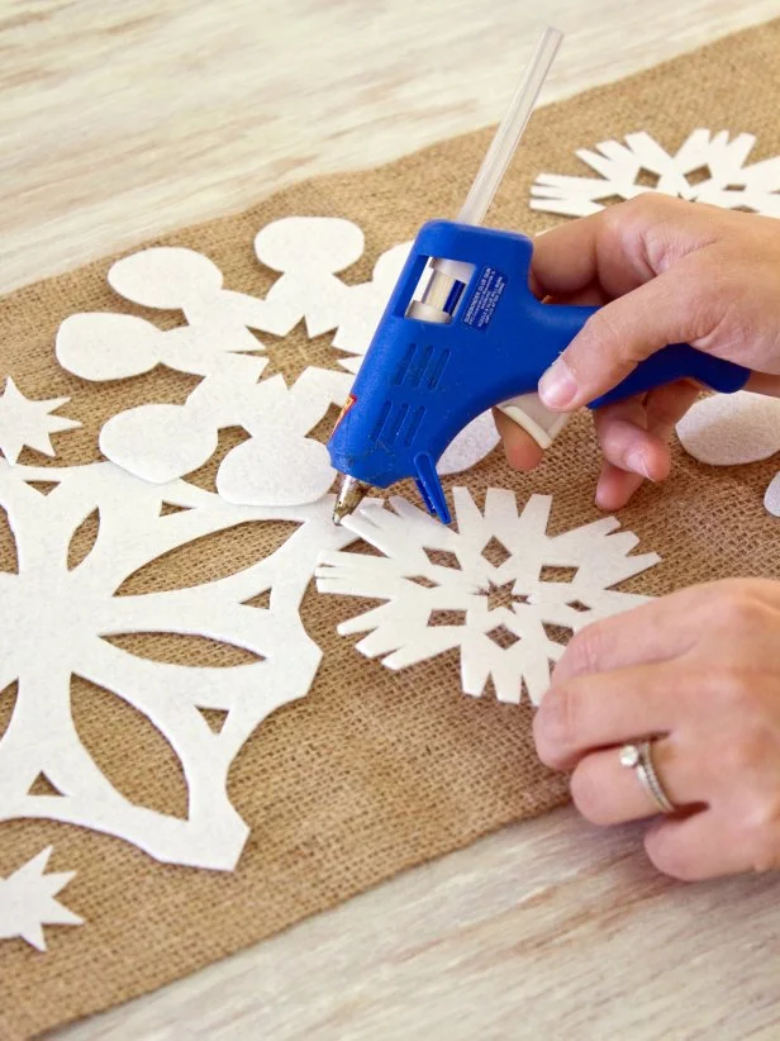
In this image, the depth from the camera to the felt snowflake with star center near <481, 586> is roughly 623 millimetres.
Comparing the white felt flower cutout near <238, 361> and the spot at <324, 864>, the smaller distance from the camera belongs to the spot at <324, 864>.
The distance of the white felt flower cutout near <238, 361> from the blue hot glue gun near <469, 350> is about 102 millimetres.
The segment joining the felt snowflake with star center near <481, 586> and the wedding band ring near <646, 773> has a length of 97 millimetres.
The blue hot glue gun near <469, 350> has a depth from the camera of 616 millimetres.
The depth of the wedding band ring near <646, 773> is 546 millimetres.
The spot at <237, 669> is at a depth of 600 millimetres.
